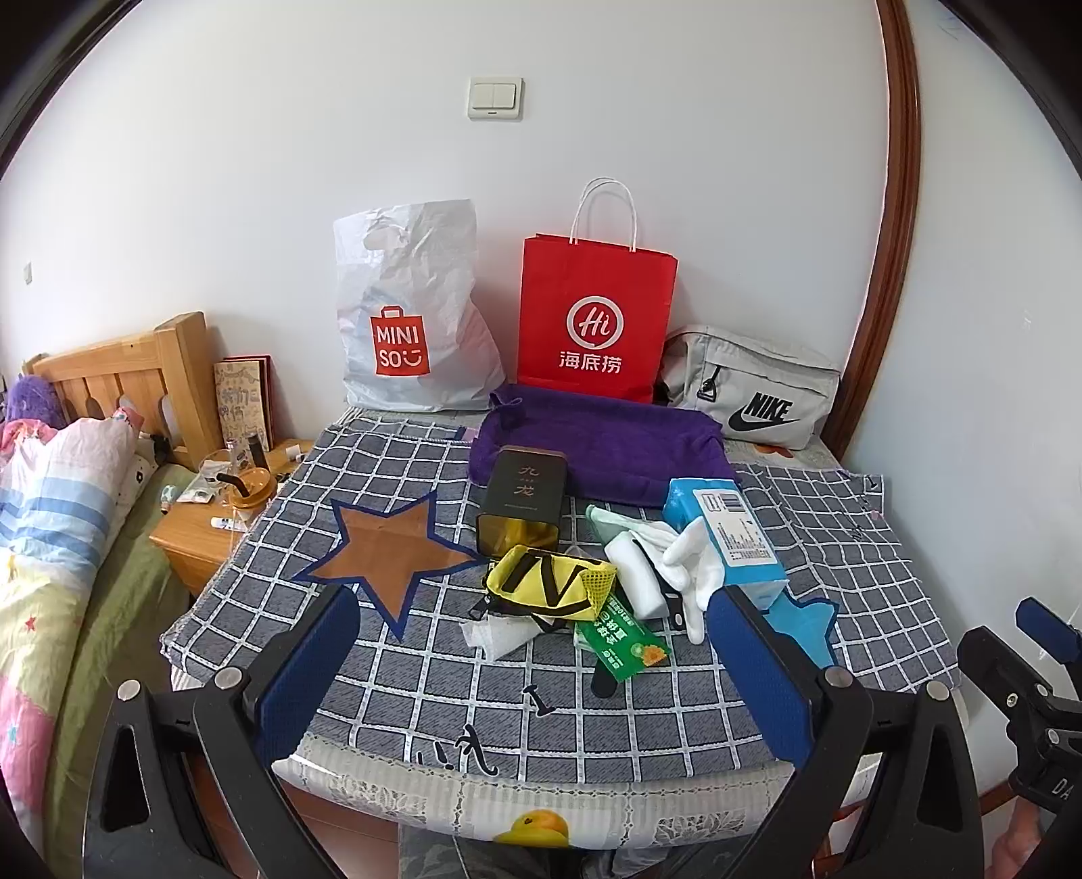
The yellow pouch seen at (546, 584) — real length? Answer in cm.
10.5 cm
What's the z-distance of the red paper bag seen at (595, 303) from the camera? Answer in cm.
57.9 cm
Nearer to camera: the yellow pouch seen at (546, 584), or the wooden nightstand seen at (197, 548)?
the yellow pouch
